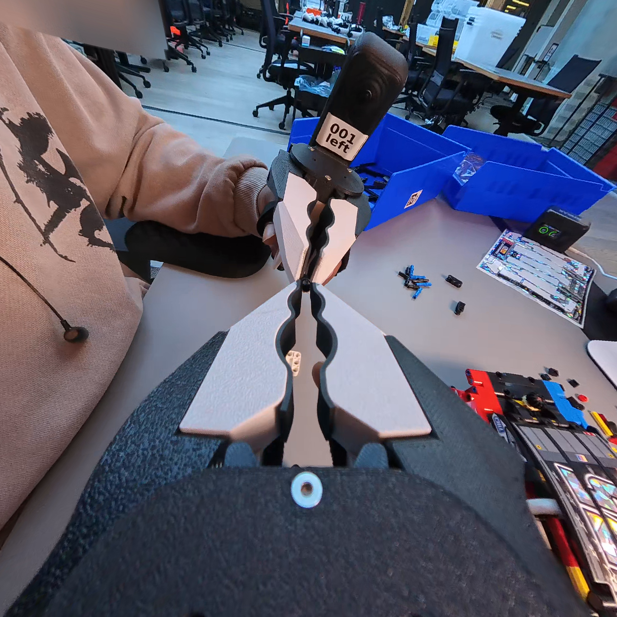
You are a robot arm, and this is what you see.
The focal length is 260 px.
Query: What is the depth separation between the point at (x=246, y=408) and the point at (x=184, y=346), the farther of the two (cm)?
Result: 18.6 centimeters
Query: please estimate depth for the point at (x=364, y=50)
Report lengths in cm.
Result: 17.1 centimeters
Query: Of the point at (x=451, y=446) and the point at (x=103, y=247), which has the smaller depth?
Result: the point at (x=451, y=446)
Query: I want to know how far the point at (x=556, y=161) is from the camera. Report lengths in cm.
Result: 62.0 centimeters
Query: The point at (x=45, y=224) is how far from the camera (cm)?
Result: 19.4 centimeters
